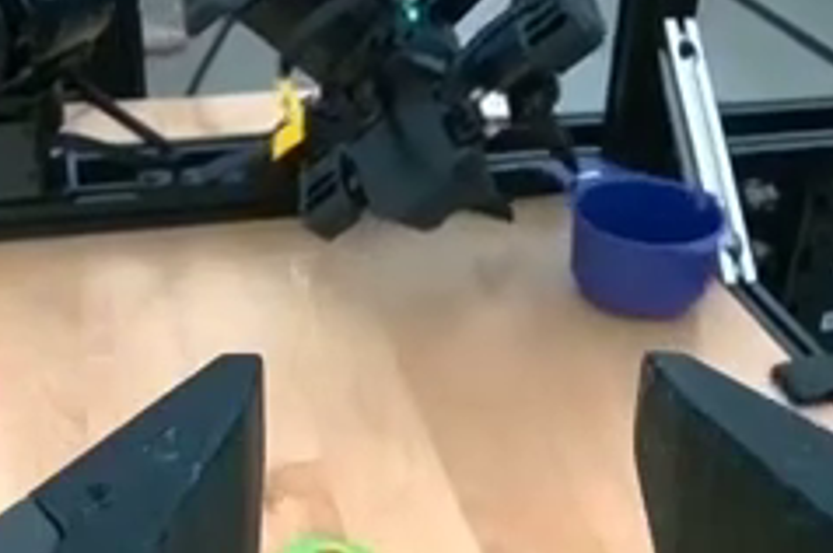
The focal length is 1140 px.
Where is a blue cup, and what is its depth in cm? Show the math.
Position in the image: (645, 218)
Opposite edges: (572, 245), (719, 245)
Span in pixels = 719 - 572 = 147 px
True span ≈ 7.0 cm
Depth = focal length × true span / span in pixels = 1140 × 7.0 / 147 = 54.3 cm
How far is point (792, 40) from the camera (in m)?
3.304
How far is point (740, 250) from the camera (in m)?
0.606
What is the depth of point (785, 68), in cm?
308.0
